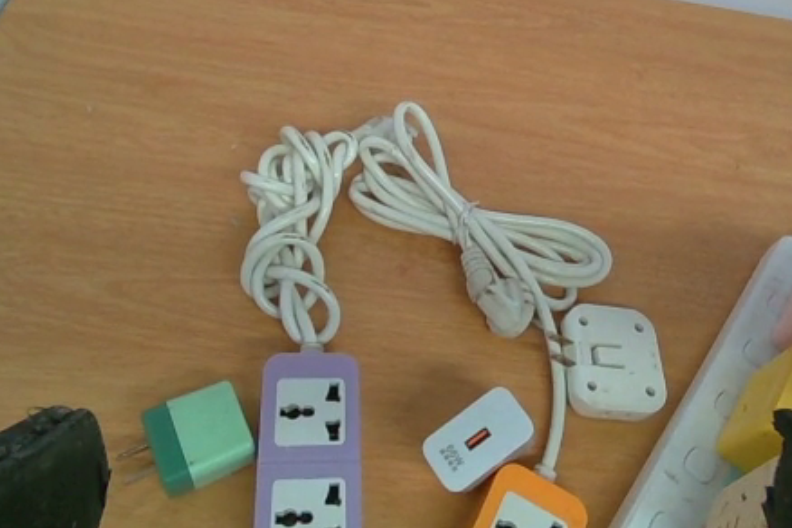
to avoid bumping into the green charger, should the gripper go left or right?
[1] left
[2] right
2
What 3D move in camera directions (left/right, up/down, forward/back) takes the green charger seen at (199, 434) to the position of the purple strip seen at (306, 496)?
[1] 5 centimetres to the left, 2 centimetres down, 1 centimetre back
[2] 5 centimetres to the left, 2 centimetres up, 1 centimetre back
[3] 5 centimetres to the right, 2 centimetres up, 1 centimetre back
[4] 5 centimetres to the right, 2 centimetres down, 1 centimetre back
4
